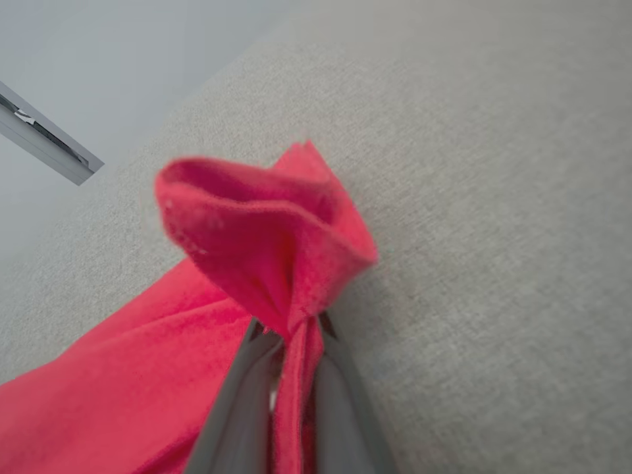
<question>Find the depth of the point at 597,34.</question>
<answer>137 millimetres from the camera.</answer>
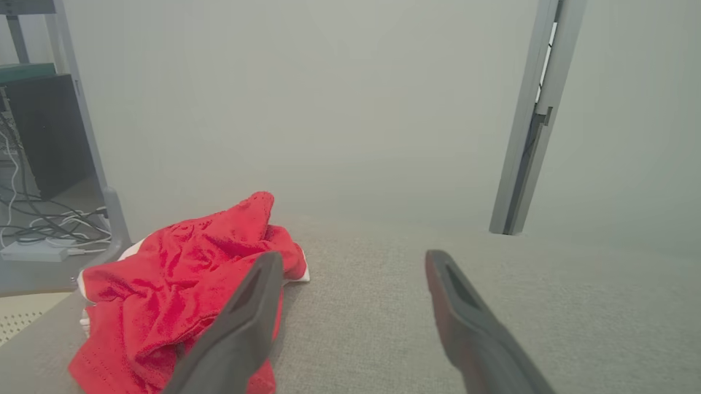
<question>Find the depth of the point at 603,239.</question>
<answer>718 millimetres from the camera.</answer>
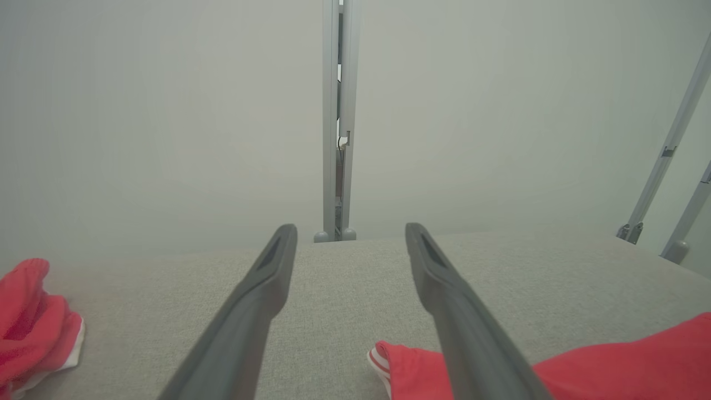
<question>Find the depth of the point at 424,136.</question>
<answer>674 millimetres from the camera.</answer>
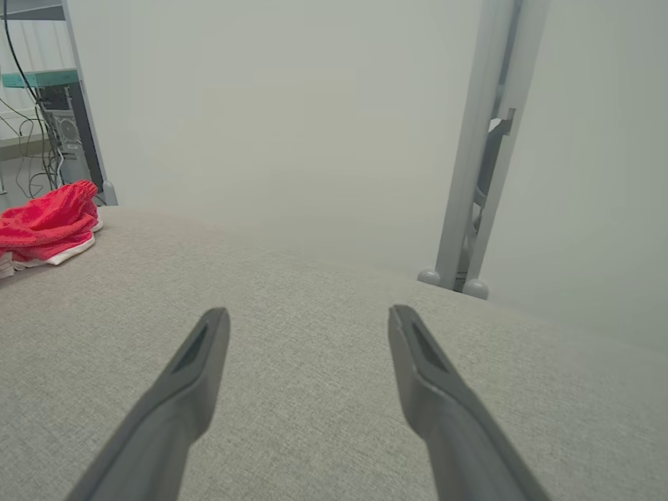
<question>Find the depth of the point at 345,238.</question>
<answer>759 millimetres from the camera.</answer>
